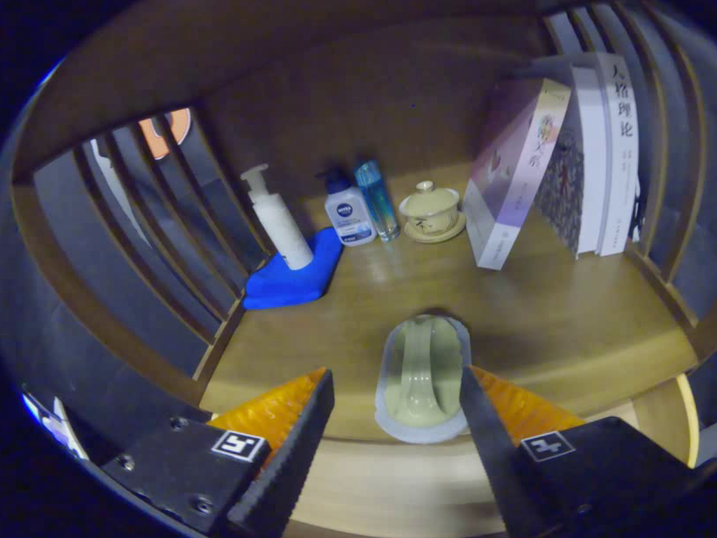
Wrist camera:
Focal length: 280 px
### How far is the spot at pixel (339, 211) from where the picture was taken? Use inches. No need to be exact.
16

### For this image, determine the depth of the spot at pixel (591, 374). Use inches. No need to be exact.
5

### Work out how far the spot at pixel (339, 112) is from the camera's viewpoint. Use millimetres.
329

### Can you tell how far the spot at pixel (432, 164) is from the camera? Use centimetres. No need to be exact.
36

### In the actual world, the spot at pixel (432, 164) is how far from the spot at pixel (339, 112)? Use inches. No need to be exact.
6

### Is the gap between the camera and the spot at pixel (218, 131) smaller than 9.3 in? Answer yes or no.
no

